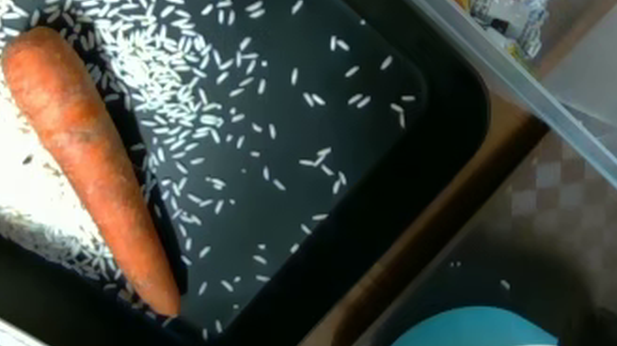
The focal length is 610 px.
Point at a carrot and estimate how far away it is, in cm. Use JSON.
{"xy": [51, 85], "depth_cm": 22.1}
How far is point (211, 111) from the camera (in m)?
0.258
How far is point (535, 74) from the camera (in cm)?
27.5
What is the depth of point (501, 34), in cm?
20.4
